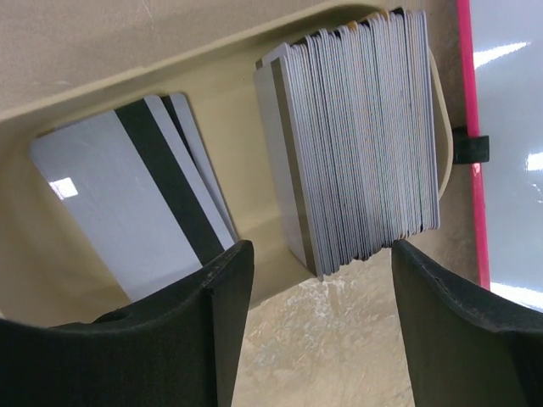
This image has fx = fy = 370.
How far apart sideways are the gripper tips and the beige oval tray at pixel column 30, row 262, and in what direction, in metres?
0.121 m left.
